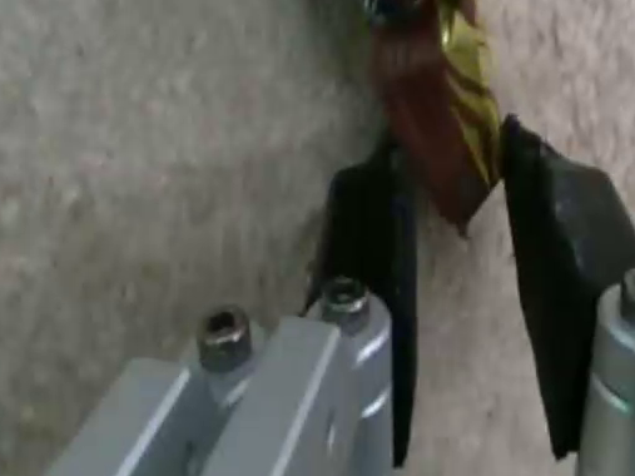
Operator: Estimate the distance between the camera and the surface at x=282, y=8. Report lengths in centimetres. Leave out the unit.
Robot: 14
Operator: Does the surface at x=623, y=305 sit beyond the 10 cm mark from the camera? True or false?
Robot: False
Operator: From the camera, how far is the surface at x=385, y=128? Report lengths in centimetres. Leave out the unit.
Robot: 15
